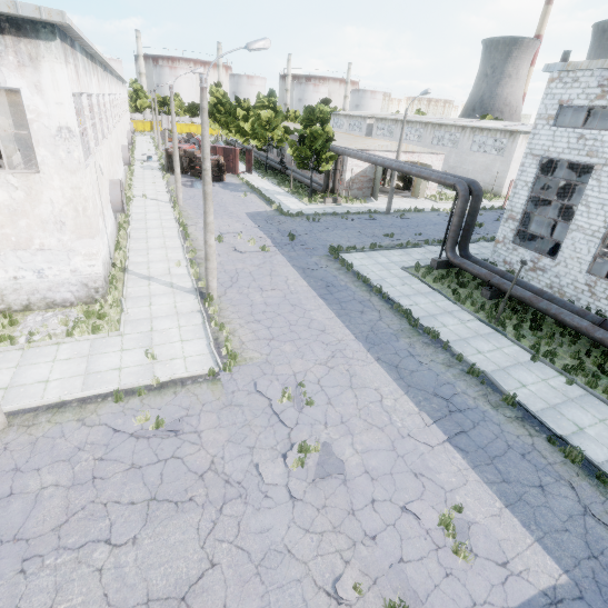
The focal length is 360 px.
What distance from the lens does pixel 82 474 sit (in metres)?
8.73

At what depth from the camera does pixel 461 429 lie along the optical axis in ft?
35.2

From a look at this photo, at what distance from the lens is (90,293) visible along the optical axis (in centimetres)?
1499

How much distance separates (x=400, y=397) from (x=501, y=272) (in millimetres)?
11214

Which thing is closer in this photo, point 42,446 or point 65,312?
point 42,446

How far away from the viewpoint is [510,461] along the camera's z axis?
32.6 ft

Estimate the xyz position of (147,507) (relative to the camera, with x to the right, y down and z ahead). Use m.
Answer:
(-3.46, 4.46, 8.18)

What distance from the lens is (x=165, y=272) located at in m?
18.3

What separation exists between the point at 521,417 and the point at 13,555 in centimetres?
1310

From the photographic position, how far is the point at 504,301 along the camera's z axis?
1568 cm

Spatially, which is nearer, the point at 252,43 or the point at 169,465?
the point at 169,465

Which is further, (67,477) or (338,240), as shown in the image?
(338,240)

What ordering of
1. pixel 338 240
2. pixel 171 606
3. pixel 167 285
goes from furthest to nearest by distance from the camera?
pixel 338 240, pixel 167 285, pixel 171 606

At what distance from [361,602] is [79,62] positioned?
20442 mm

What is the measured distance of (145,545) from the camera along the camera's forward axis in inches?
297

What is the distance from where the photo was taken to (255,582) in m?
7.12

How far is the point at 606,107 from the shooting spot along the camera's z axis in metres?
16.1

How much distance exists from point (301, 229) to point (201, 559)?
72.6ft

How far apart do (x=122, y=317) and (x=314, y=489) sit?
10.1 metres

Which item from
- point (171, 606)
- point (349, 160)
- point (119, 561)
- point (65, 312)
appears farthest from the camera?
point (349, 160)

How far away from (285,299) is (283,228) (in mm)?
11109

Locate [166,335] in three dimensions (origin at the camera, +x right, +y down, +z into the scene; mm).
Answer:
(-5260, 1138, 13750)

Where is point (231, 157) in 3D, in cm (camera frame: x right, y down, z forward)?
(-905, -1854, 4371)
